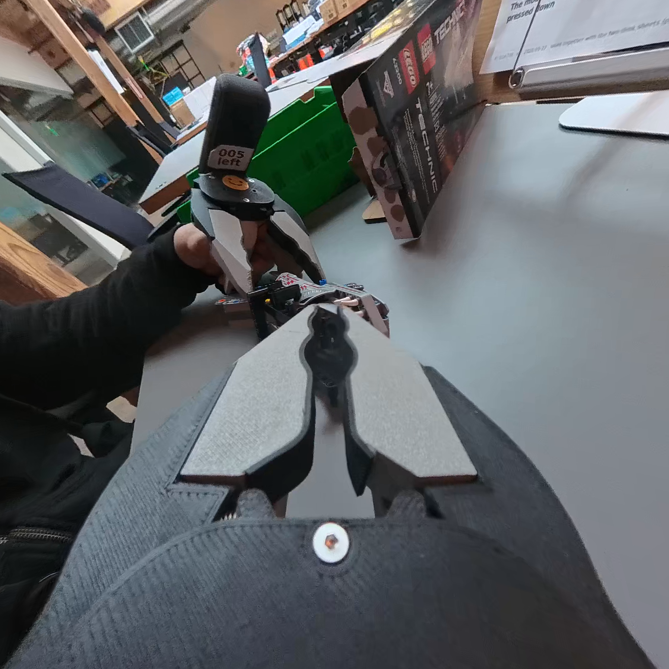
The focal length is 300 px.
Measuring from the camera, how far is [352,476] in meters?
0.18

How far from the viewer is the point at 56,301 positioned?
373 millimetres

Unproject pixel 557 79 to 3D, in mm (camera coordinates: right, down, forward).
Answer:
(165, -188, 226)

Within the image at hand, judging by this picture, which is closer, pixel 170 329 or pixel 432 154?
pixel 432 154

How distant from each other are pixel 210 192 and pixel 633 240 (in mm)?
327

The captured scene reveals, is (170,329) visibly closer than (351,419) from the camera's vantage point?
No

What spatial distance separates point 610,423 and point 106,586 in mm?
193

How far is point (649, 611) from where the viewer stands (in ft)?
0.35

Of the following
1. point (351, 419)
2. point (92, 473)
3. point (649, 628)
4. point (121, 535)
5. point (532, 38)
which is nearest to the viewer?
point (121, 535)

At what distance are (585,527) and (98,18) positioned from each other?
7.64 metres

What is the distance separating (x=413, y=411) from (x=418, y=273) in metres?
0.21

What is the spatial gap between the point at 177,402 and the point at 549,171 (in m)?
0.42

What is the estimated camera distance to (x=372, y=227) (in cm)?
35.2

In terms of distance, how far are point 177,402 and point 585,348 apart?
13.06 inches

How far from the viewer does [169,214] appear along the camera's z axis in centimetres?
115.2

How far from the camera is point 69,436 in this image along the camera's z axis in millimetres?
360

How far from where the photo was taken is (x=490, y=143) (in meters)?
0.36

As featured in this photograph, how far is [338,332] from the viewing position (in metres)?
0.13

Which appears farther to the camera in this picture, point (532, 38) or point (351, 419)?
point (532, 38)

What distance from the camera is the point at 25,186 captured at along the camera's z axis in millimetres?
944

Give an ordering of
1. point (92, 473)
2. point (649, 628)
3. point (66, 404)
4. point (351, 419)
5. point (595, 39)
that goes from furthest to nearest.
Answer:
point (66, 404) → point (92, 473) → point (595, 39) → point (649, 628) → point (351, 419)

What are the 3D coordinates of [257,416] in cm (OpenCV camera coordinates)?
(-2.0, 2.1, 7.7)

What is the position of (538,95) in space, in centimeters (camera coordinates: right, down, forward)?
(16.8, -19.8, 25.3)
